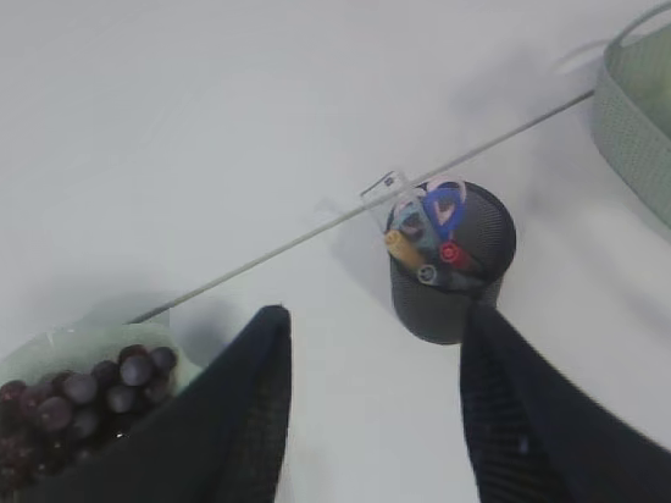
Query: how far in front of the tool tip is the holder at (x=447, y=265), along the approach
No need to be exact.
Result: 23 cm.
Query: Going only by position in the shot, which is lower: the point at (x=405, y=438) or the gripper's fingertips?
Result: The point at (x=405, y=438).
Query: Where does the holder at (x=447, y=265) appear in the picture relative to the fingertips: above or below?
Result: Above.
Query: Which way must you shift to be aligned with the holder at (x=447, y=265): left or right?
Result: Right.
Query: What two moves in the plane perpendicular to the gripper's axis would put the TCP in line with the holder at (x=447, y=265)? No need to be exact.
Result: 5 cm to the right and 10 cm down.
